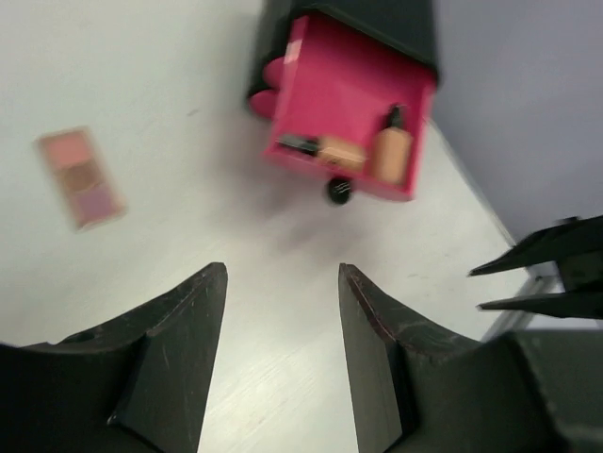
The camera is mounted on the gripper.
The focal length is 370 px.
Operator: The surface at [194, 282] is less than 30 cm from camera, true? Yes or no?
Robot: yes
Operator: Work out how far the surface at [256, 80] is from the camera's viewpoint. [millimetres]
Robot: Around 457 mm.
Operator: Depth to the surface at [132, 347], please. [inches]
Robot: Its depth is about 2.6 in.
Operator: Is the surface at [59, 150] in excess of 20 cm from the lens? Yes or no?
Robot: yes
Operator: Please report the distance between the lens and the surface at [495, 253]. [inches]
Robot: 24.3 in or so.
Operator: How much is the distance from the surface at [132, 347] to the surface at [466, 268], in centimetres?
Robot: My estimate is 59.3 cm.
